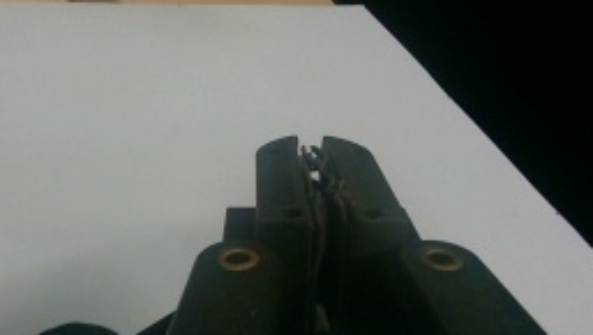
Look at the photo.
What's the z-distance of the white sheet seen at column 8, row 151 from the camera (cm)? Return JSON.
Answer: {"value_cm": 22.0}
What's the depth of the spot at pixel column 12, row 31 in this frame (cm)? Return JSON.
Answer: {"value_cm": 26.9}
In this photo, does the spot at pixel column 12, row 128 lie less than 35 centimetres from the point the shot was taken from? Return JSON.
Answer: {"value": true}
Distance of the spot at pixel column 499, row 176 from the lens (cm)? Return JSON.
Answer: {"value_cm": 38.8}
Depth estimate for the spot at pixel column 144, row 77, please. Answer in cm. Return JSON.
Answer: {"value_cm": 29.1}
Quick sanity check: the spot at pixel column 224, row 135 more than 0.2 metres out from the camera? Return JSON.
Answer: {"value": true}
